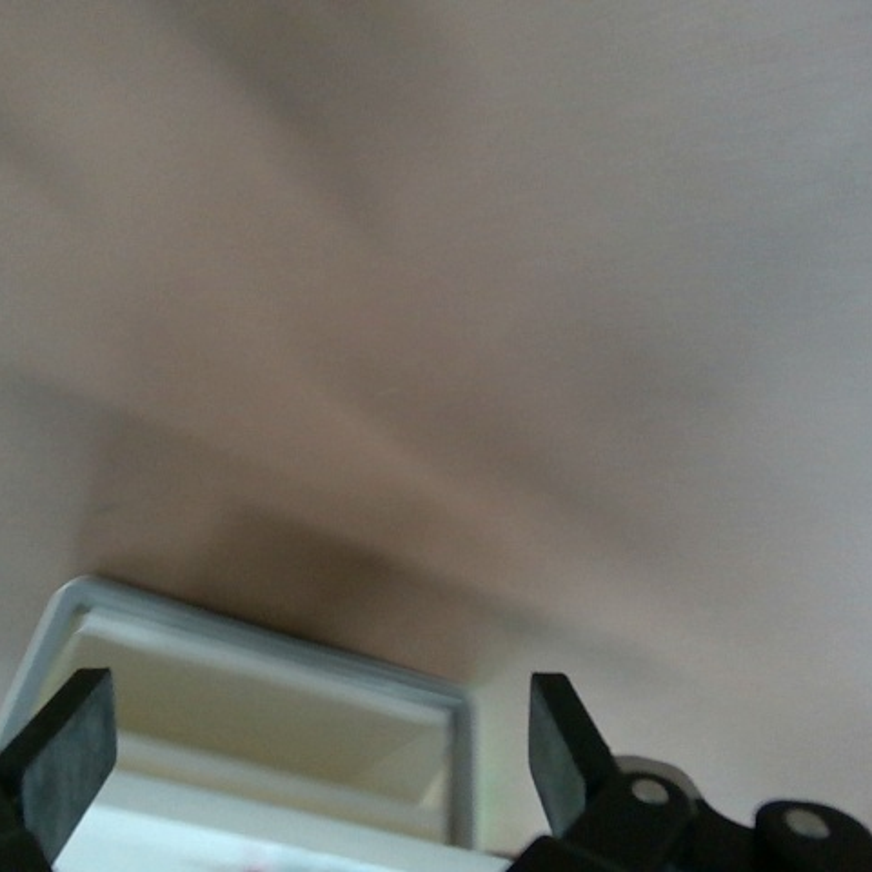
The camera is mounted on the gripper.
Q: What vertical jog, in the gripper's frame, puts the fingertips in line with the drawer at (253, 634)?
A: down by 3.3 inches
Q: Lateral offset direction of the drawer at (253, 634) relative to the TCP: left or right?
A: left
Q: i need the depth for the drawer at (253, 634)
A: 17.7 inches
